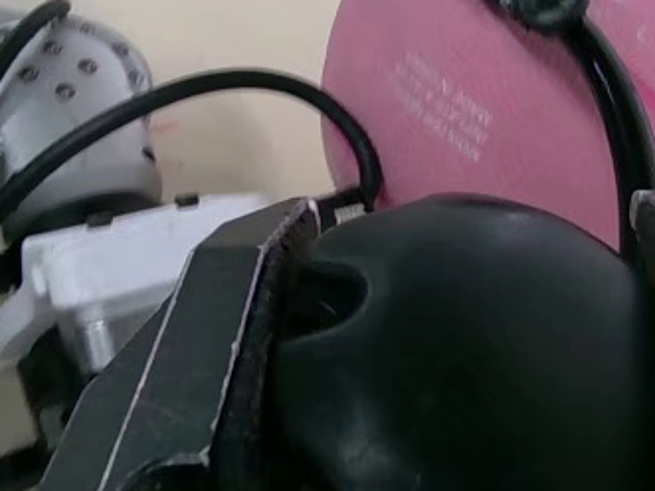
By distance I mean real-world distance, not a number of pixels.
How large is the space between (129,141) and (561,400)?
189mm

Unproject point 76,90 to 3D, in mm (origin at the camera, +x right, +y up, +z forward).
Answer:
(-75, 47, 235)

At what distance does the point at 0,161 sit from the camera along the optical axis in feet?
0.751

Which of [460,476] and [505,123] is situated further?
[505,123]

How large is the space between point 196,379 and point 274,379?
0.011 m

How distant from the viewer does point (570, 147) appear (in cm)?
16.2

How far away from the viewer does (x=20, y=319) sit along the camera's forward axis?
8.17 inches

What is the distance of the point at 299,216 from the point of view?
90 millimetres

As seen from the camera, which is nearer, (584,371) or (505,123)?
(584,371)

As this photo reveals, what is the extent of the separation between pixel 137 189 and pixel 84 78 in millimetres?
38

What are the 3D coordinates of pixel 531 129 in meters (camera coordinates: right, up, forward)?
(0.045, 0.026, 0.166)

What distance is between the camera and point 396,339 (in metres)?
0.070

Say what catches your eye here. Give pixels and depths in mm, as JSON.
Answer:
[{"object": "handle", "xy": [489, 396], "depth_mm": 67}]

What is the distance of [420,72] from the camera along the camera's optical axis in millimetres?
186

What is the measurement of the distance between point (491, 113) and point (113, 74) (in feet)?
0.423

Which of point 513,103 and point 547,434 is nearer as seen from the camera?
point 547,434

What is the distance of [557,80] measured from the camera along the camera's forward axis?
0.525ft

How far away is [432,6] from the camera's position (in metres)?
0.183
